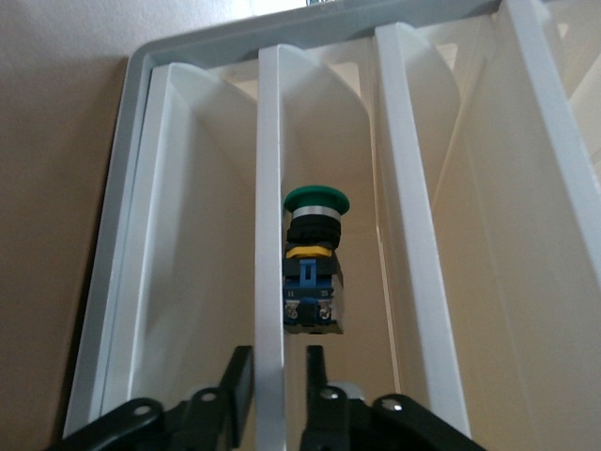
At what distance from the camera does the point at (148, 203) appear? Round it.
8 in
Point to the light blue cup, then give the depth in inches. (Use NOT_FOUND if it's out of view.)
NOT_FOUND
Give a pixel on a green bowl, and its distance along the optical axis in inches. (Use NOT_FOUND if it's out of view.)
NOT_FOUND
Please determine how far apart the green-capped button at (315, 272) and the point at (124, 372) are. Round it. (Use NOT_FOUND if it's out of view.)
4 in
Could you check which is nearer to the camera, the point at (192, 312) or the point at (110, 414)?
the point at (110, 414)
